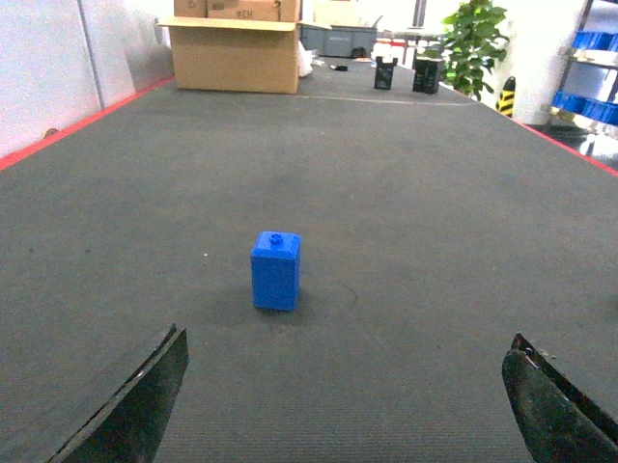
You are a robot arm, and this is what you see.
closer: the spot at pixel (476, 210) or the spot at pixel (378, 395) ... spot at pixel (378, 395)
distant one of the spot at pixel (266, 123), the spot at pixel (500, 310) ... spot at pixel (266, 123)
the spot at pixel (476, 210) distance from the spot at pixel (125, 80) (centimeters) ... 120
